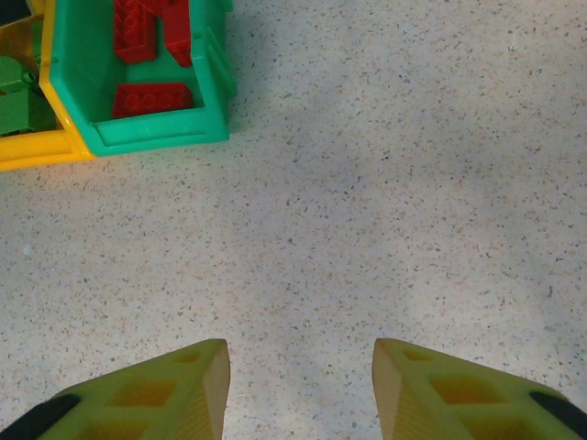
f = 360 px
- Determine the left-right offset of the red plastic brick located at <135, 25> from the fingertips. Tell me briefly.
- Probably 14.9 centimeters to the left.
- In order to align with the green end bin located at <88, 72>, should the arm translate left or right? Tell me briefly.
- Left, I think.
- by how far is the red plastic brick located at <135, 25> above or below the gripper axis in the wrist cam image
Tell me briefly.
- 9.1 centimeters up.
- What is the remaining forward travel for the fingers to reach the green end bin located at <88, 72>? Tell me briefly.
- Roughly 24.6 centimeters.
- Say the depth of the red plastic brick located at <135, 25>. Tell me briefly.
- About 32.6 centimeters from the camera.
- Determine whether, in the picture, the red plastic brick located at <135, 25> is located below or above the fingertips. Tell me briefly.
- In the picture, the red plastic brick located at <135, 25> is above the fingertips.
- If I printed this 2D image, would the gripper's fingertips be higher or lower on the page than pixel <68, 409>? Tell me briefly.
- The gripper's fingertips are higher in the 2D image.
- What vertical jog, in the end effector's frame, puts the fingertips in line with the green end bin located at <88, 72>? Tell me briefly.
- Roughly 5.4 centimeters up.
